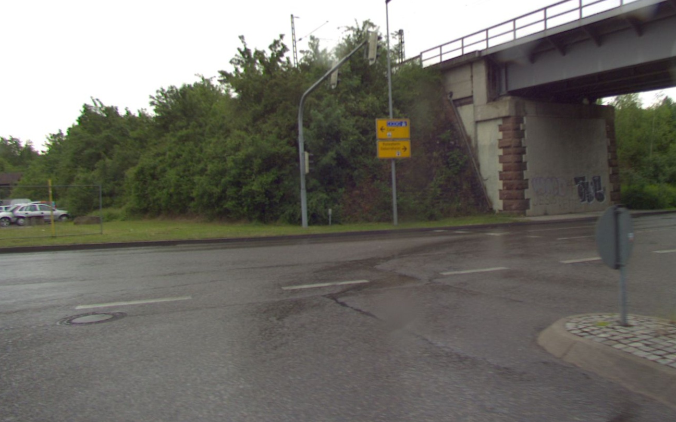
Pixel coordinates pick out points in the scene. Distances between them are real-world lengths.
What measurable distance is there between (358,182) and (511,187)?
7978 mm

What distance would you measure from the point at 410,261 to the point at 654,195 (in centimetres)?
2495

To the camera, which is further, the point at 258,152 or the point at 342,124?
the point at 342,124

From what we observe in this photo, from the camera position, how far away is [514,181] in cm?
2642

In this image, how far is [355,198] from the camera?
25.8 m

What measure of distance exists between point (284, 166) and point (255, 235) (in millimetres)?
4740

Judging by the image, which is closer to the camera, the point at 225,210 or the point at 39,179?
the point at 225,210

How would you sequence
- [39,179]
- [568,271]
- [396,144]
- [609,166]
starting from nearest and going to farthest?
[568,271] < [396,144] < [609,166] < [39,179]

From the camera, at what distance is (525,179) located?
2671 centimetres

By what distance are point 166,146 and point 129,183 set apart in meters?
3.97

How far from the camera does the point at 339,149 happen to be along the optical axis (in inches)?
1022

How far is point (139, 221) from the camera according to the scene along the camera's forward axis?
101ft

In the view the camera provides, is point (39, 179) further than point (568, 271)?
Yes

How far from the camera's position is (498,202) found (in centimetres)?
2735

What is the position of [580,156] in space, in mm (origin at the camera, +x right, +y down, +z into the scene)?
(13985, -3031, 28872)

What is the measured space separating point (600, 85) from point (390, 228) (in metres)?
13.0

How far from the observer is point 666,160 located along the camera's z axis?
34709 millimetres

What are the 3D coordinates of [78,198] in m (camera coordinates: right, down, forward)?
(-17.66, -0.84, 37.09)

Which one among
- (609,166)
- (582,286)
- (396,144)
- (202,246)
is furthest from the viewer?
(609,166)

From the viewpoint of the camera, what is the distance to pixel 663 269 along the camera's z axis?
9.11 meters

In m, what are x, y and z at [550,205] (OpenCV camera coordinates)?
(11.58, -0.32, 27.55)

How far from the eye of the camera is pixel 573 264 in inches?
410

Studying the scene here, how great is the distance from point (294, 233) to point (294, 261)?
9023 mm
